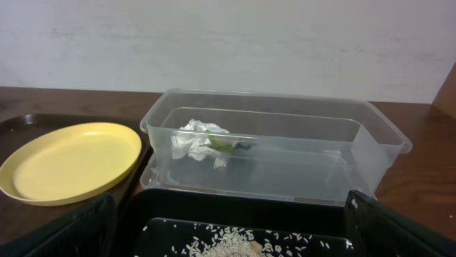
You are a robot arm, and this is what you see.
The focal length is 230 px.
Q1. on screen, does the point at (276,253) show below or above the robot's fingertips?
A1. Below.

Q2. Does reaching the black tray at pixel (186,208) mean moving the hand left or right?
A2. Left.

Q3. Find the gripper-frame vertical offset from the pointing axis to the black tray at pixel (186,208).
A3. Down 127 millimeters.

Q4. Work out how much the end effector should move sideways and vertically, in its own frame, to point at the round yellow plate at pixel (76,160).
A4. Left 237 millimeters and down 127 millimeters.

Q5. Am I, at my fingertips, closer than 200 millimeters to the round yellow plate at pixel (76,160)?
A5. No.

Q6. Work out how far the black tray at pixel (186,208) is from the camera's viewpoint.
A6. About 271 millimeters.

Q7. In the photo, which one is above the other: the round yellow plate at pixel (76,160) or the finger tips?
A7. The round yellow plate at pixel (76,160).

